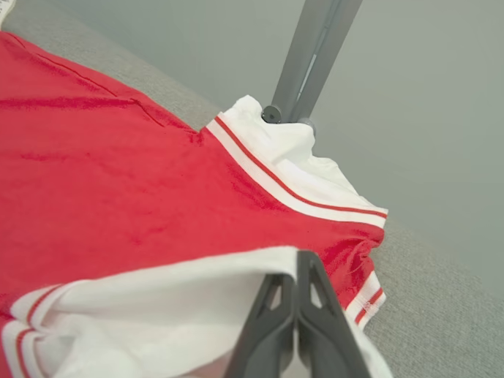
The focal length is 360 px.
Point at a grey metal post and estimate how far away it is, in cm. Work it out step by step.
Position in the image: (310, 71)
Endpoints: (294, 35), (336, 53)
Size in the image = sqrt((336 - 294)^2 + (53 - 35)^2) = 46 px
True size ≈ 6.7 cm
Depth = focal length * true size / size in the image = 360 * 6.7 / 46 = 52.4 cm
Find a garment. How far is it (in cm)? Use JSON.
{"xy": [14, 182], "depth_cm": 20.4}
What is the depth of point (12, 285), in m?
0.169
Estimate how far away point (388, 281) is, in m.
0.269
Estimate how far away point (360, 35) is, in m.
0.484
